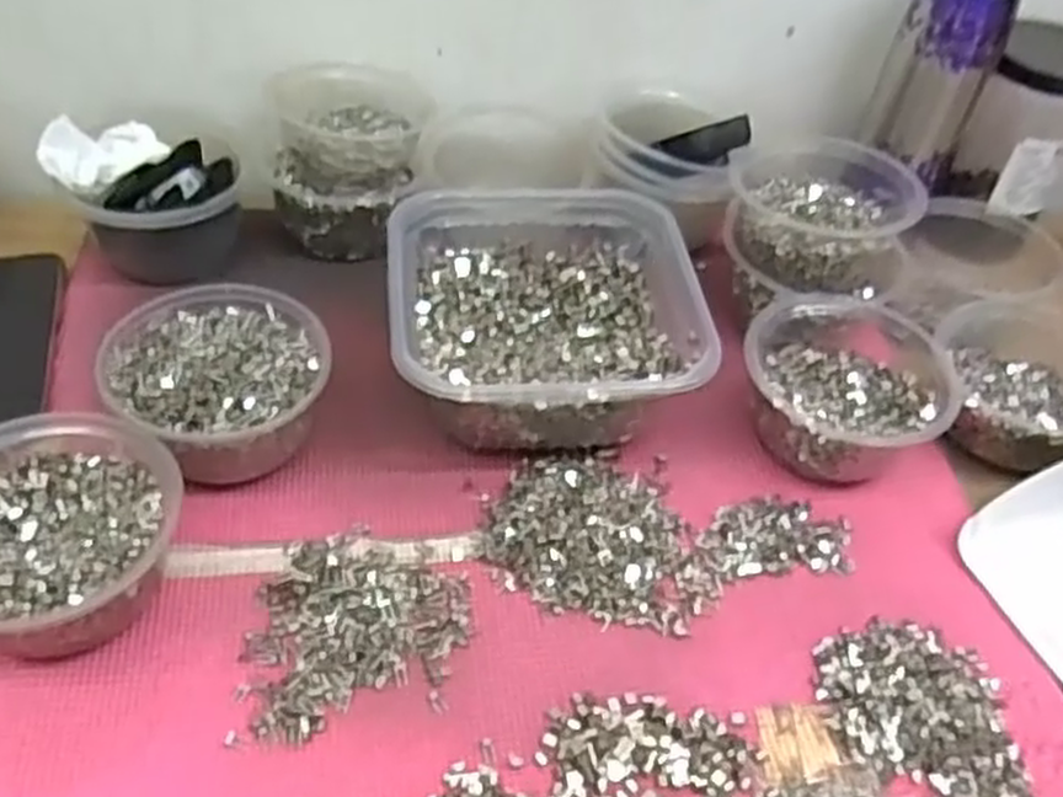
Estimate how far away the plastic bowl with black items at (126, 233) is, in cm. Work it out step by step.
Endpoints: (38, 161), (238, 161)
True span ≈ 12.7 cm
Span in pixels = 238 - 38 = 200 px
Focal length ≈ 980 px
Distance from the camera = focal length × true span / span in pixels = 980 × 12.7 / 200 = 62.2 cm
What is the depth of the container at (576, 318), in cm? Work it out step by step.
Endpoints: (387, 322), (714, 322)
True span ≈ 19.3 cm
Span in pixels = 714 - 387 = 327 px
Distance from the camera = focal length × true span / span in pixels = 980 × 19.3 / 327 = 57.8 cm
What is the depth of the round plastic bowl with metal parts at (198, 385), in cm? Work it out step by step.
Endpoints: (94, 376), (330, 376)
True span ≈ 12.8 cm
Span in pixels = 330 - 94 = 236 px
Distance from the camera = focal length × true span / span in pixels = 980 × 12.8 / 236 = 53.2 cm
